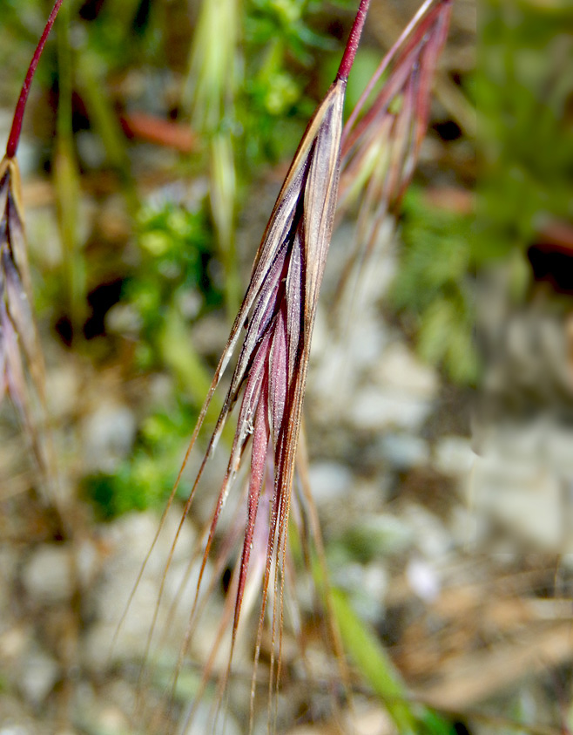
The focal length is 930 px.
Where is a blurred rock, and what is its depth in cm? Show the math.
Location: (387, 411)
Endpoints: (348, 409), (429, 411)
Size in pixels = sqrt((429 - 348)^2 + (411 - 409)^2) = 81 px
True size: about 1.2 cm
Distance = focal length * true size / size in pixels = 930 * 1.2 / 81 = 13.8 cm
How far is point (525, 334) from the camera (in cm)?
14.9
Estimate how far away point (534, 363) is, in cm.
14.6
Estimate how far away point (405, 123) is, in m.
0.096
